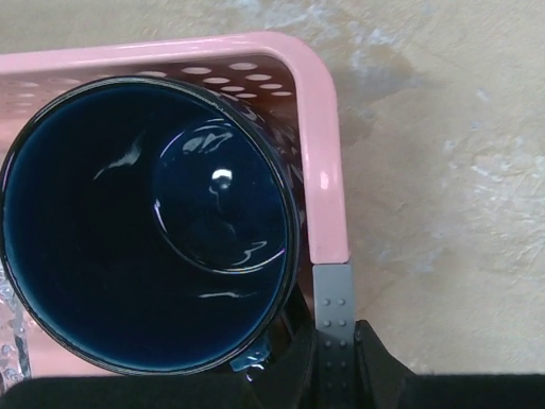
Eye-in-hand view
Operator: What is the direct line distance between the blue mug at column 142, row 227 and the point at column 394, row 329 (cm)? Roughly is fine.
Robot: 12 cm
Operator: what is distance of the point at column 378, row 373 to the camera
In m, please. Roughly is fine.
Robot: 0.09 m
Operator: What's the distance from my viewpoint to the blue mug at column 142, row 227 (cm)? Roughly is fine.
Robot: 20 cm
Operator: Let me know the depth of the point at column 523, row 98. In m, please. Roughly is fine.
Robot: 0.18 m
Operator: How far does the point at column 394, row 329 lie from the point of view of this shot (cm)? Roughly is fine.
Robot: 21 cm
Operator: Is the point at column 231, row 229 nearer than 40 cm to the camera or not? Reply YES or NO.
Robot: YES
